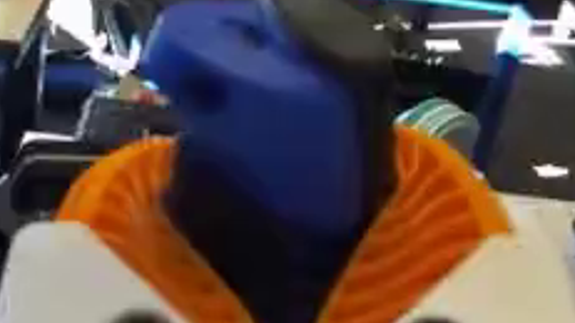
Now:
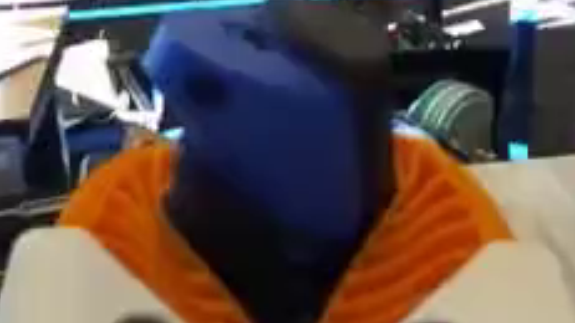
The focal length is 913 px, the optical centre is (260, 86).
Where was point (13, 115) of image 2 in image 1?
[3, 35]
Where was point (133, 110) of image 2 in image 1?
[107, 53]
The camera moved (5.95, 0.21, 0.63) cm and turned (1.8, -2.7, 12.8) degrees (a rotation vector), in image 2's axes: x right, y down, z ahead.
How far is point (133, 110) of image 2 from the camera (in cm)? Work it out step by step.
Match in image 1: (107, 53)
Lens distortion: small
With the camera's turn undone = (107, 53) rotated by (-1.8, 2.7, -12.8) degrees = (150, 111)
Shift in x = 150 - 133 = 17 px
Pixels from centre = 150 - 260 = -110 px
Depth = (focal length · move right - pixels from centre · move ahead) / shift = (913 · 5.95 - (-110) · 0.63) / 17 = (5432.35 - (-69.3)) / 17 = 5501.65 / 17 = 323.6 cm
